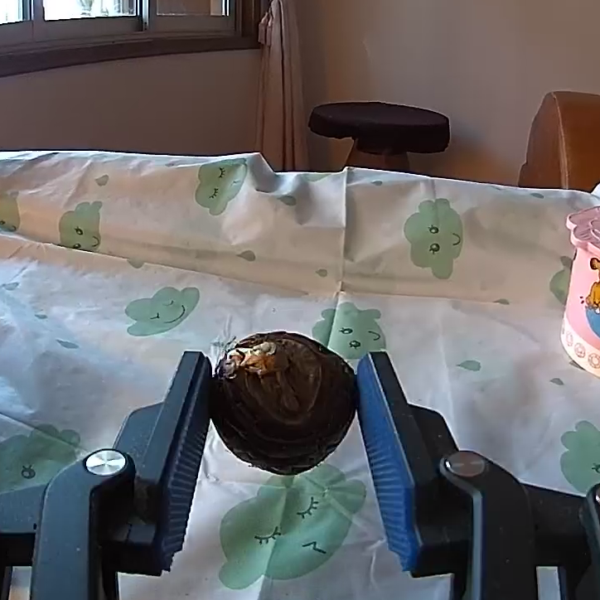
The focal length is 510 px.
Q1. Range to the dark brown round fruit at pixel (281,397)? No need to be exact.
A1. 11 cm

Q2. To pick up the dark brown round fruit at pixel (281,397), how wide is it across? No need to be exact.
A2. 3 cm

